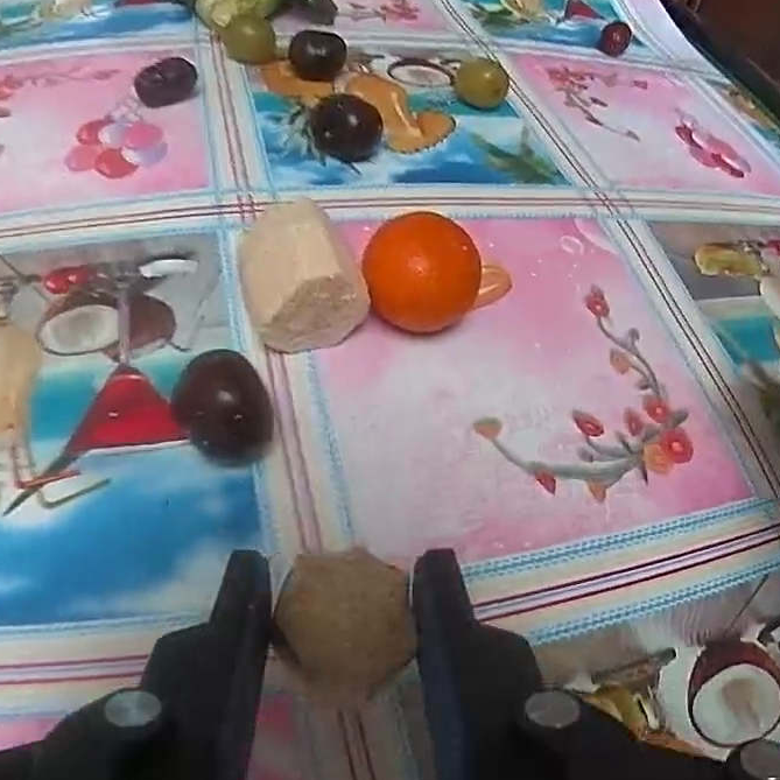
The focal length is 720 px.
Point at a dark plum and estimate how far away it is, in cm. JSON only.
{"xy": [224, 403], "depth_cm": 16.7}
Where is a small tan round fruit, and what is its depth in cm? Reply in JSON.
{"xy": [346, 631], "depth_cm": 10.7}
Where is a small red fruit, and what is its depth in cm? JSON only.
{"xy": [615, 36], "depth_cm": 37.1}
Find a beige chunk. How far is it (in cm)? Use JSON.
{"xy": [297, 290], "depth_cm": 18.5}
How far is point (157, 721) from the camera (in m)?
0.072
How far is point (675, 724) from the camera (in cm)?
14.5
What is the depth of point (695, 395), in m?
0.213
